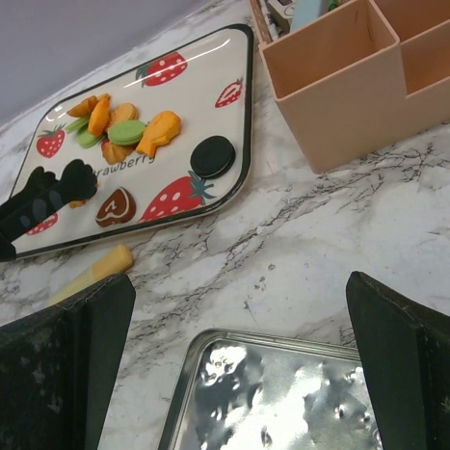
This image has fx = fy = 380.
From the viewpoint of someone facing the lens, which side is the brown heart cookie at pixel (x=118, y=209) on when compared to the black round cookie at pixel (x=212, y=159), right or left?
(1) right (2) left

1

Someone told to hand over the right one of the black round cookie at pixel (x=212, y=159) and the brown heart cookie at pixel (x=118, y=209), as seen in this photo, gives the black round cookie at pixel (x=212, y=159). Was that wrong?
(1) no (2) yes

1

